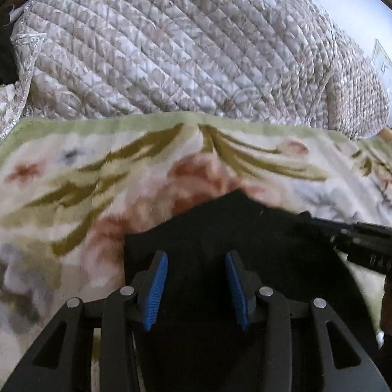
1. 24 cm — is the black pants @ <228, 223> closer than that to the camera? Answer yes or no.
yes
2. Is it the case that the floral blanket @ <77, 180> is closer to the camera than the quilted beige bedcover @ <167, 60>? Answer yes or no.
yes
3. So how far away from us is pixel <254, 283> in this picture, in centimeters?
~8.2 cm
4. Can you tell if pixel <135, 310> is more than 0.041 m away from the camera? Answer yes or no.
yes
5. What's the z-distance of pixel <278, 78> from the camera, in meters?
~0.351 m
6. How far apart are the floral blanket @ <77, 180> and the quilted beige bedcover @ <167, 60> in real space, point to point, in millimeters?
~305 mm
